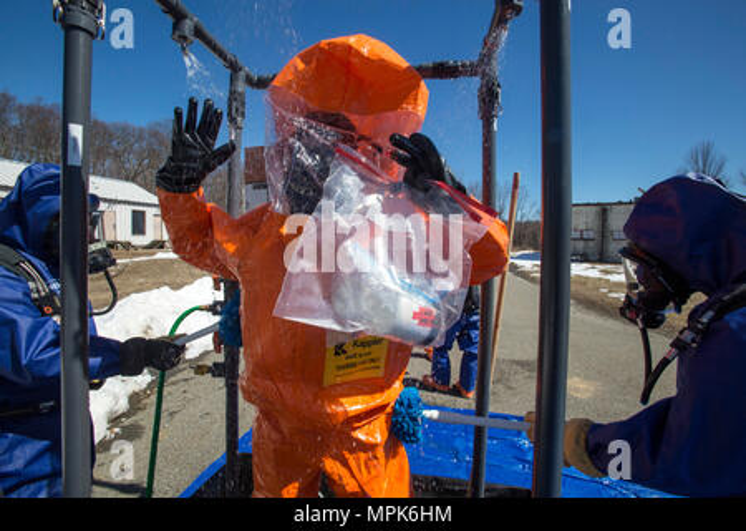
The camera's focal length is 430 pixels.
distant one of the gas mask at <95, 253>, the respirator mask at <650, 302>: The gas mask
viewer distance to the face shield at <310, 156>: 103.1 centimeters
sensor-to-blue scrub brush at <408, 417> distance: 112.2 centimeters
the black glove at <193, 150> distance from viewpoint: 106.4 centimeters
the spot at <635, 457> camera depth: 87.4 centimeters
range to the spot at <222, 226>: 113.7 centimeters
